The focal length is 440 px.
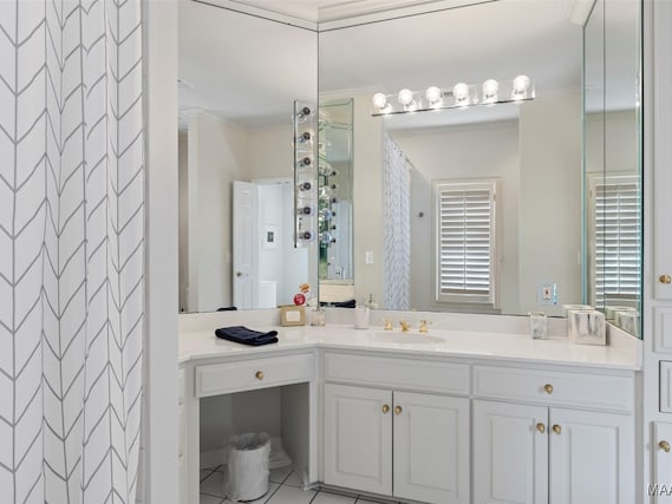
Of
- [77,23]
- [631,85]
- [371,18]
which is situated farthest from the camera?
[371,18]

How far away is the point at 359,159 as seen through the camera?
2.84 meters

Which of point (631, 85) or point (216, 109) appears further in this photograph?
point (216, 109)

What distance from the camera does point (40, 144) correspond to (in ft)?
1.70

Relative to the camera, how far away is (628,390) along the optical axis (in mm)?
1730

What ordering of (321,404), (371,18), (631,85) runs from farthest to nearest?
(371,18) → (321,404) → (631,85)

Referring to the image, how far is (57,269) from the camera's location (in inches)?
23.1

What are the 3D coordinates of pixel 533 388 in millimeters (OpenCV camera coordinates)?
(853, 592, 1881)

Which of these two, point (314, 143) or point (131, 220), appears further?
point (314, 143)

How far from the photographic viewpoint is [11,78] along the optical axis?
1.56 feet

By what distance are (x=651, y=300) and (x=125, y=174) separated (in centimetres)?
187

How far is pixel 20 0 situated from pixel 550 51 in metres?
2.61

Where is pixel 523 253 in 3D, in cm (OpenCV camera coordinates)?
(106, 1, 246)

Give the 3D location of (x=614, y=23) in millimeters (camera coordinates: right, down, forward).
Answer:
(1310, -1076, 2036)

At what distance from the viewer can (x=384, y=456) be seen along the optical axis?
2.14 m

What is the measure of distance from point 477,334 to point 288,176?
152 cm

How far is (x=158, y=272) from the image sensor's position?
30.1 inches

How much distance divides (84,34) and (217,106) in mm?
2163

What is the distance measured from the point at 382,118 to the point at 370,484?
2088 mm

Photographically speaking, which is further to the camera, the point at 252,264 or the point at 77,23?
the point at 252,264

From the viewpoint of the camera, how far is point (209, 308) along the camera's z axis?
2.62 metres

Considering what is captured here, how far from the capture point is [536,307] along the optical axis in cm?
241

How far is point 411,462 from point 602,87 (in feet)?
6.82
